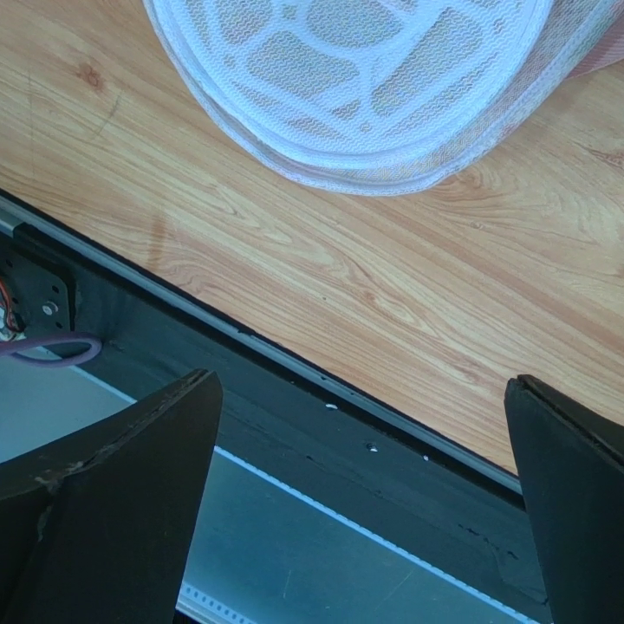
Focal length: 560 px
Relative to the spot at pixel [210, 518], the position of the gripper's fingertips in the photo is higher.
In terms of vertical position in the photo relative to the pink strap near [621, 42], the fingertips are further down.
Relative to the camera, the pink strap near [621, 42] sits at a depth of 19.6 centimeters.
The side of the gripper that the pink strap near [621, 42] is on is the right.
